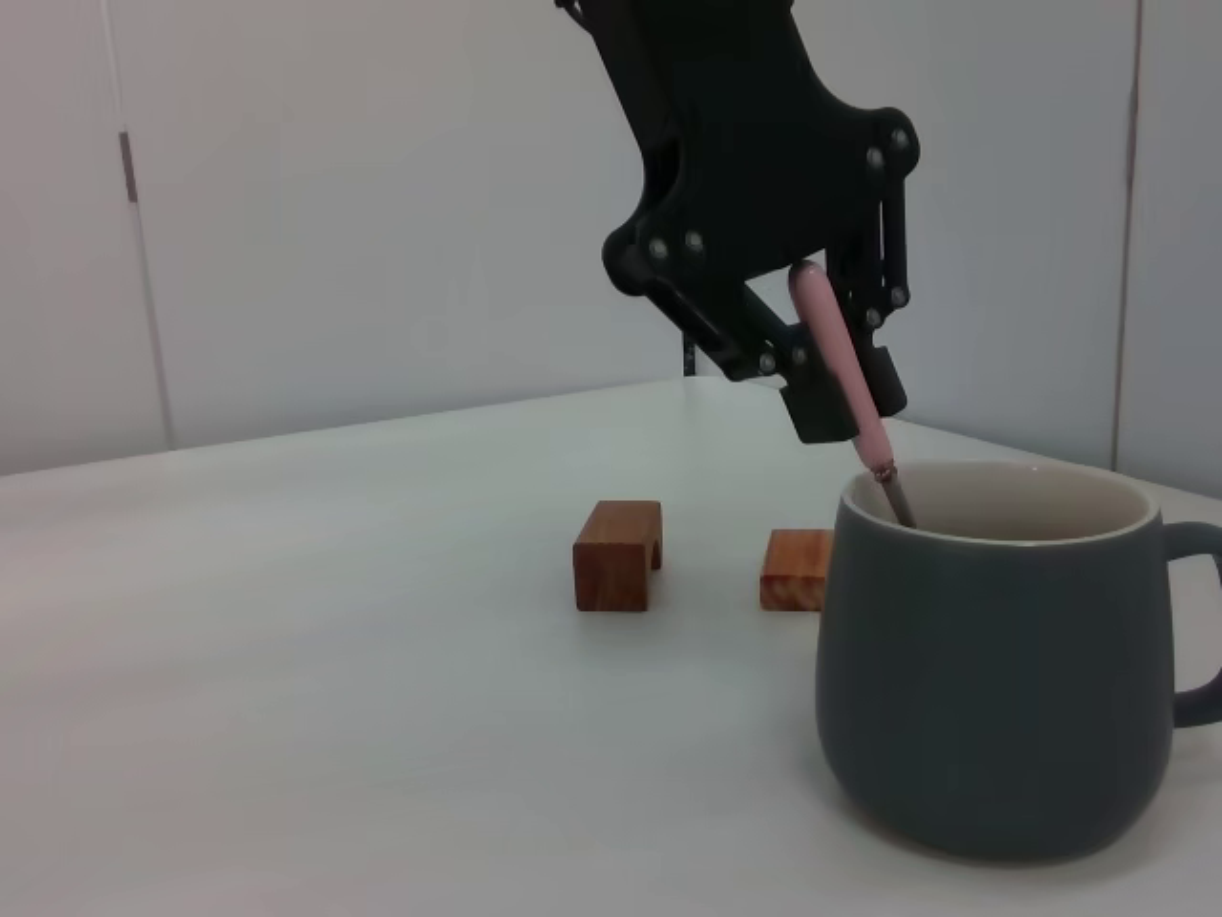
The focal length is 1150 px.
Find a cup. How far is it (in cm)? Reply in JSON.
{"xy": [999, 705], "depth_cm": 27.3}
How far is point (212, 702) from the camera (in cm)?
39.9
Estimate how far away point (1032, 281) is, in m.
0.657
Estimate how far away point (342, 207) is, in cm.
80.0
